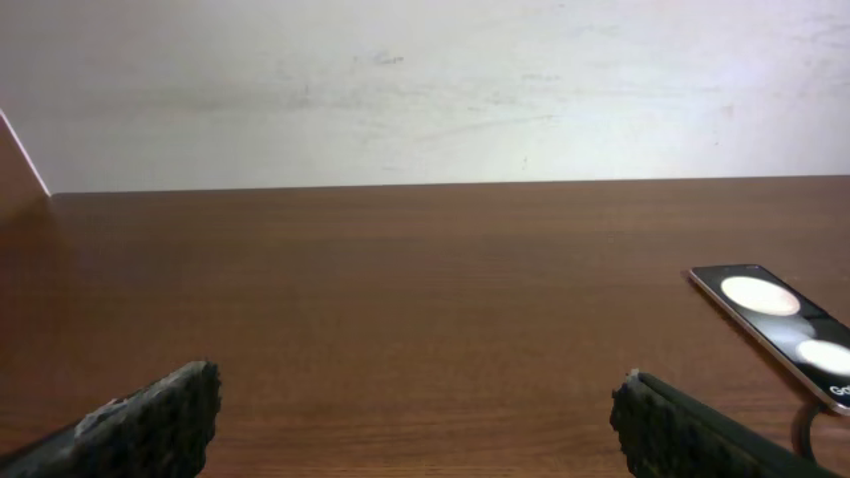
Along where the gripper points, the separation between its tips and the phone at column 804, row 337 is 7.5 in.
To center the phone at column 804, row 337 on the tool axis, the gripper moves 11.4 in to the right and 5.4 in down.
